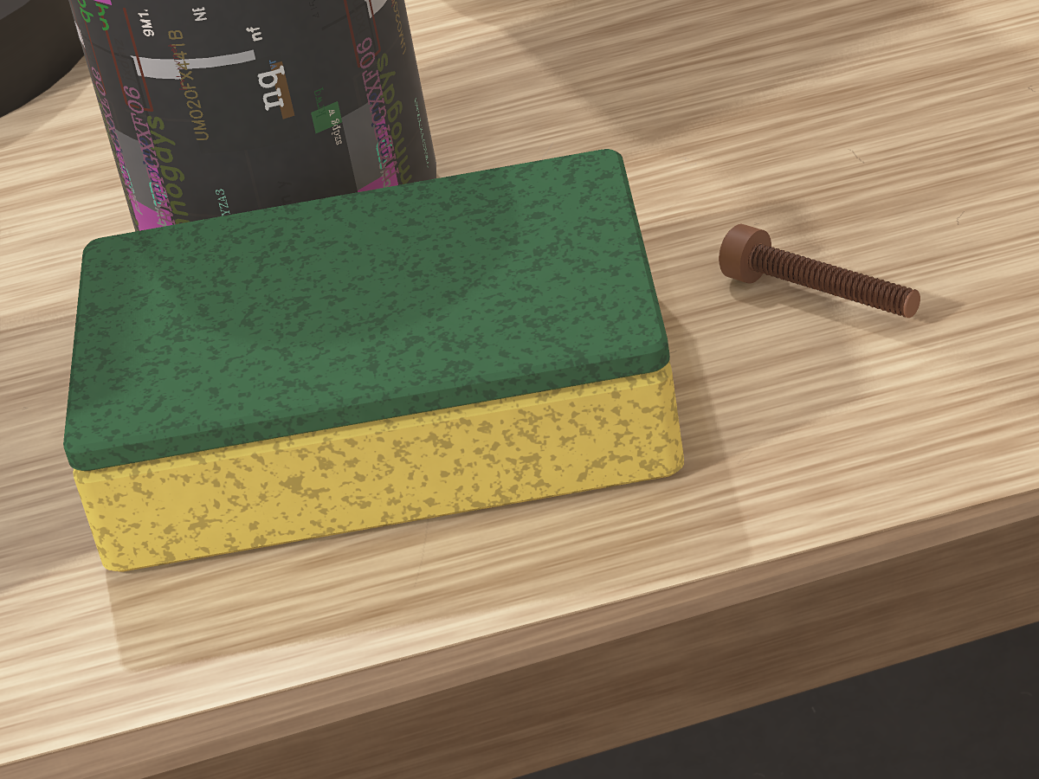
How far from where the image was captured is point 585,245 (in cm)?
46.4

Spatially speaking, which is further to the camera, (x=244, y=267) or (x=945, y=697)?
(x=945, y=697)

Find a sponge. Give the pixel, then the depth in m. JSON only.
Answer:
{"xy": [367, 362], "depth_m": 0.444}

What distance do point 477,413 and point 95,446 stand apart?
6.9 cm

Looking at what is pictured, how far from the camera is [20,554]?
0.465 meters

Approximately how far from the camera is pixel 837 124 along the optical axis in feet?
1.792

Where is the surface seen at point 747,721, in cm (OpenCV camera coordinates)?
(13.3, 19.3, 140.6)

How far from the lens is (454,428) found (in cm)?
44.1

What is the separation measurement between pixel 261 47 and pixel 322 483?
0.318ft

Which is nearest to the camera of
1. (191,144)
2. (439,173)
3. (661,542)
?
(661,542)

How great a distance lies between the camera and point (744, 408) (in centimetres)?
46.8

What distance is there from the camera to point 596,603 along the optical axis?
16.89 inches

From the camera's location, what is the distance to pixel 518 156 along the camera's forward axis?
0.556 m

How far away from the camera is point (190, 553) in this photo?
0.452 metres

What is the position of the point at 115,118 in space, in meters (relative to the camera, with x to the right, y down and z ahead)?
(-0.085, -0.057, 0.511)

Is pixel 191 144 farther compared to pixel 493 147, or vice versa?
pixel 493 147

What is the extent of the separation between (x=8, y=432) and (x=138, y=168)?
0.207 feet

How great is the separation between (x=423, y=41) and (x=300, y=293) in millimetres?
158
